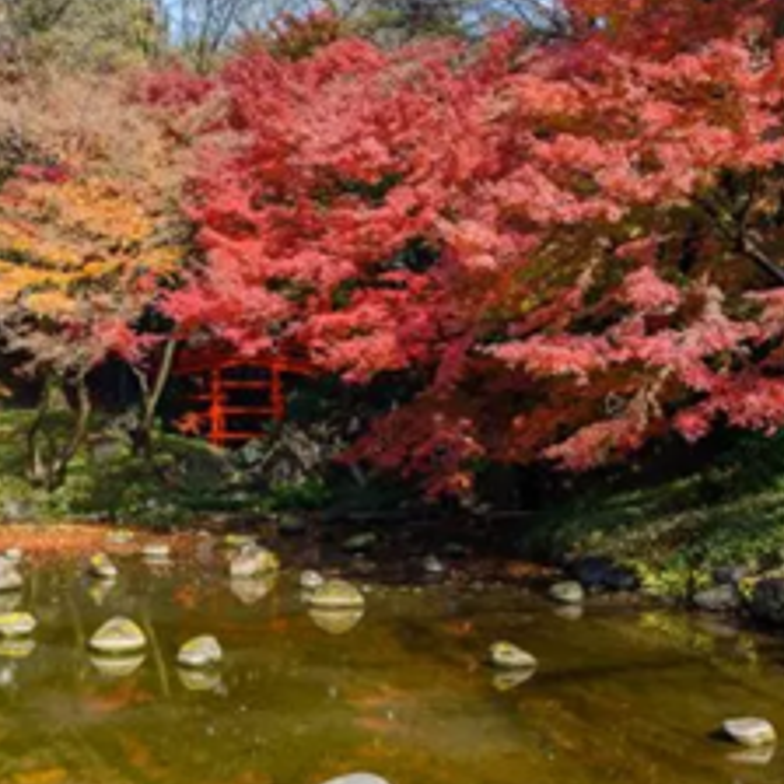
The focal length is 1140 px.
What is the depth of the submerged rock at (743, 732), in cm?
700.0
